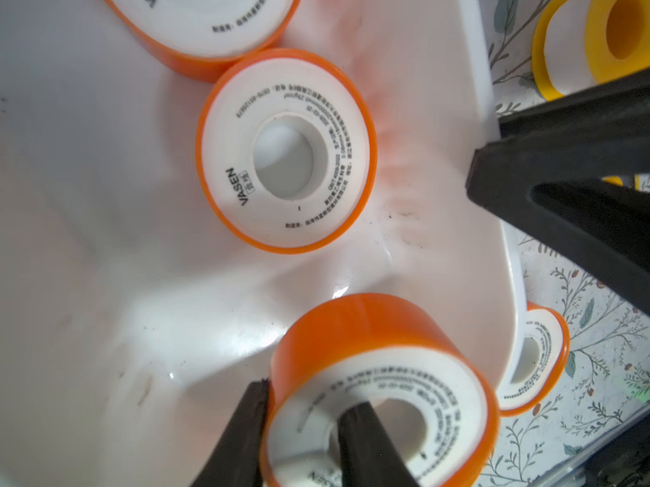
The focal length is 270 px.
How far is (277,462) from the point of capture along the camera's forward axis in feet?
0.23

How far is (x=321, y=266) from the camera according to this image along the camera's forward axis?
0.14 meters

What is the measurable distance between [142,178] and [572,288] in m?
0.29

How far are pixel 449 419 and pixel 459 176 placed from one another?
7.2cm

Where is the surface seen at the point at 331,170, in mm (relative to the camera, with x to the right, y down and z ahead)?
(2, -27, 108)

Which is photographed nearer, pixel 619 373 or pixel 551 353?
pixel 551 353

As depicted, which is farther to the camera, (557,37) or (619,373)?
(619,373)

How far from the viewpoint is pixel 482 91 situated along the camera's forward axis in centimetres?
8.2

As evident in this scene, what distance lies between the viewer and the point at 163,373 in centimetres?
12.6

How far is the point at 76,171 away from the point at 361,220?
12.3 centimetres

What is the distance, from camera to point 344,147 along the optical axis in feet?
0.35

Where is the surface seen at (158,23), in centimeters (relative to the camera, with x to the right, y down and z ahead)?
(-5.1, -6.4, 8.1)

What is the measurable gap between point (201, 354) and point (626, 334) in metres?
0.34

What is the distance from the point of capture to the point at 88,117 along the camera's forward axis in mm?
98

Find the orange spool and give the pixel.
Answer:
(361,333)

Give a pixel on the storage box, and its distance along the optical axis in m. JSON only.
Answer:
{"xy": [66, 211], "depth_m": 0.103}

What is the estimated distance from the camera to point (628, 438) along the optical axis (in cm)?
28.5

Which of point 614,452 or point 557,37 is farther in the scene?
point 614,452

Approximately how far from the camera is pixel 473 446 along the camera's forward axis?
85 millimetres
